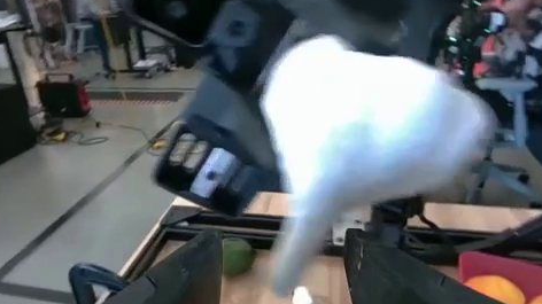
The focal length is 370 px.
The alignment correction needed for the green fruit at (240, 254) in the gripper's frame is 1.2 inches to the left and 9.0 inches down.
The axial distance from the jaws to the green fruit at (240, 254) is 15.0 inches.
